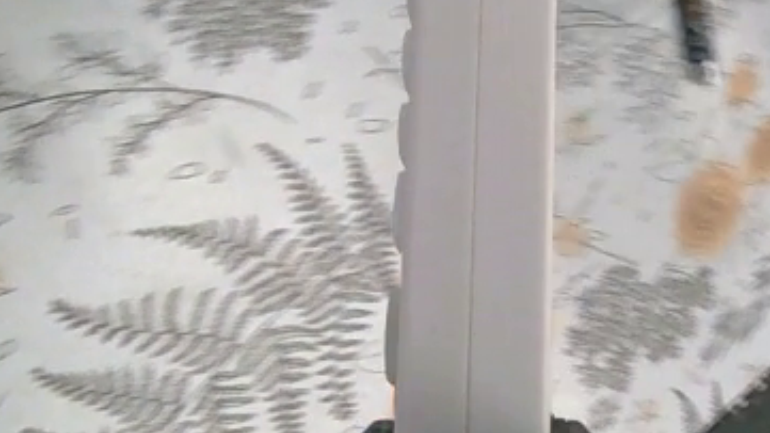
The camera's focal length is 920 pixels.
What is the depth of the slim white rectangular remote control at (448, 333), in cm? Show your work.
Actual size ≈ 2.0 cm
Edges: (387, 333), (547, 335)
Apparent size = sqrt((547 - 387)^2 + (335 - 333)^2) = 160 px
Distance = focal length * actual size / apparent size = 920 * 2.0 / 160 = 11.5 cm
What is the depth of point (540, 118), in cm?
11.9
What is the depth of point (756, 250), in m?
0.423
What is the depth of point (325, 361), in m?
0.302
